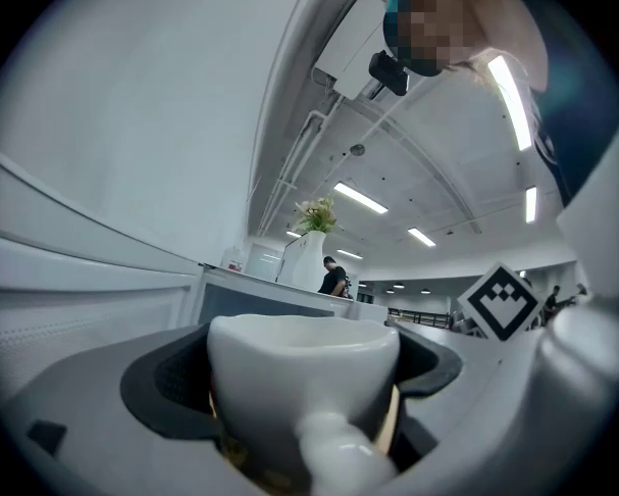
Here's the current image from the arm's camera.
**Depth reading at the surface at column 218, row 235? I need it in cm. Digits only.**
130

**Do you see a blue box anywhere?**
No.

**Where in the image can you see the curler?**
Not visible.

**What margin of depth does the surface at column 402, row 219 have over the surface at column 383, row 309? I need it in cm. Digits only.**
398

**Give the 3D distance separating the cup seen at column 302, row 380 and the surface at column 414, row 161. I need it in cm. Digits only.**
363

